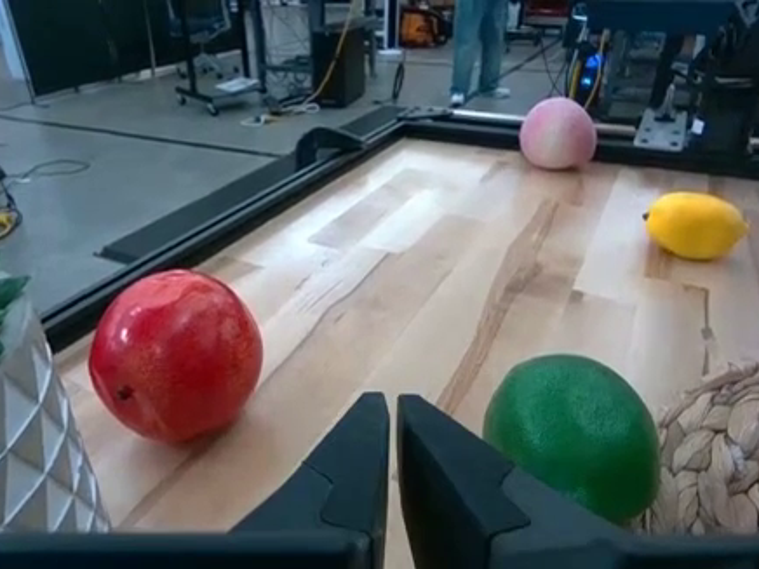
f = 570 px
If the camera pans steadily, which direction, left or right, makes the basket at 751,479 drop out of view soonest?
left
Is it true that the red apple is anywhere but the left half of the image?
no
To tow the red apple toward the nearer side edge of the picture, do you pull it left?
yes
